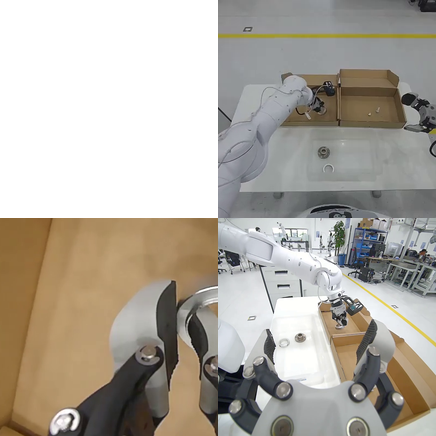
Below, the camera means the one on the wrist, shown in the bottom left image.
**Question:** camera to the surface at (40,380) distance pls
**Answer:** Along the camera's viewing axis, the surface at (40,380) is 24.4 centimeters out.

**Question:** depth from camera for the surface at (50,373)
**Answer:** The surface at (50,373) lies at roughly 23.5 centimeters from the camera.

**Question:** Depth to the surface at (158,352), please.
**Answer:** From the viewpoint of this photo, the surface at (158,352) is 8.8 centimeters away.

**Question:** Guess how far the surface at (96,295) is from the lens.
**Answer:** Measured from the camera, the surface at (96,295) is 18.6 centimeters away.

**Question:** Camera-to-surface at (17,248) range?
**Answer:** In this image, the depth of the surface at (17,248) is roughly 17.6 centimeters.

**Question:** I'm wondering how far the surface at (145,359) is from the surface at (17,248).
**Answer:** Measured point to point, the surface at (17,248) and the surface at (145,359) are 13.2 centimeters apart.

